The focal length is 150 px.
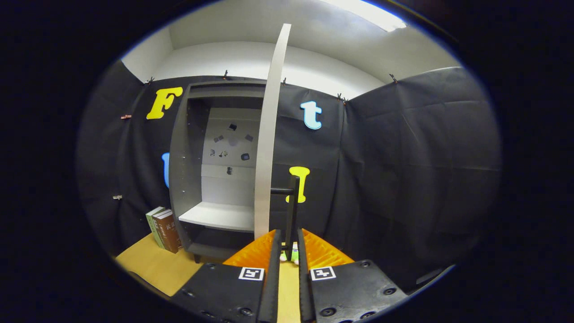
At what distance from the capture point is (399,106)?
0.598 meters

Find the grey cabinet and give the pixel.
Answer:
(188, 170)

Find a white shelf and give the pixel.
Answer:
(219, 215)

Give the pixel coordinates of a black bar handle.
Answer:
[292,202]

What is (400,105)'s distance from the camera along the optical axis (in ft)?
1.940

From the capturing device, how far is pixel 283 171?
0.907 m

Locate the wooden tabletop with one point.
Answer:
(152,264)
